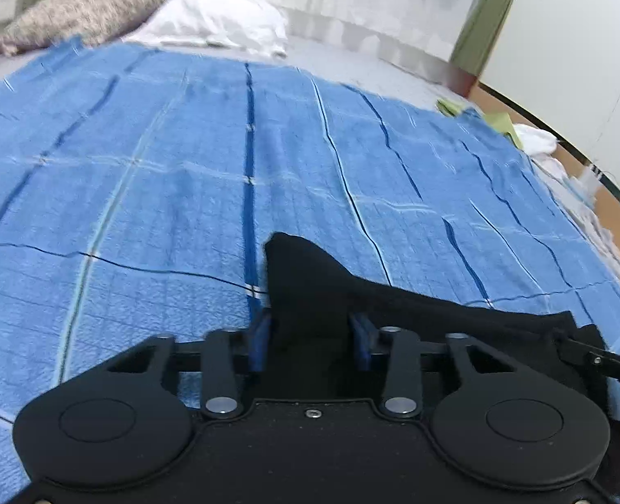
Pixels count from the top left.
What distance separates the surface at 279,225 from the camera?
The depth is 8.8 inches.
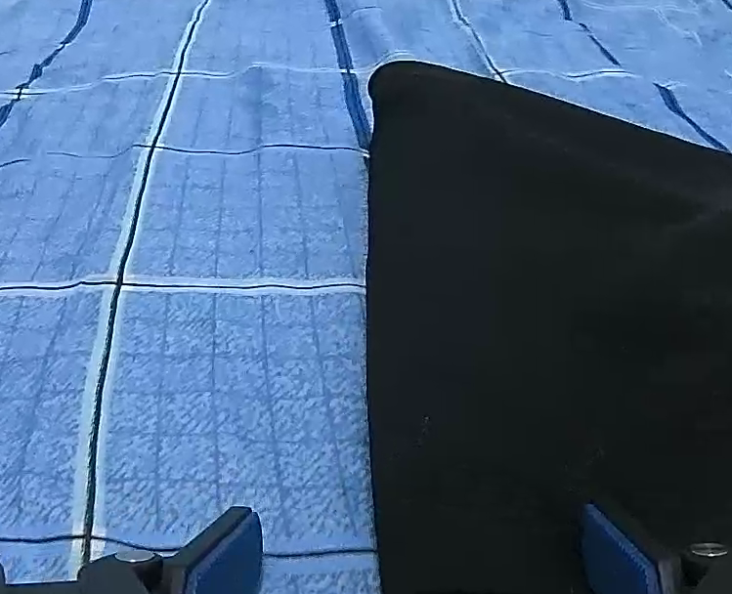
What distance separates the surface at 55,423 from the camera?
The depth is 7.8 inches.
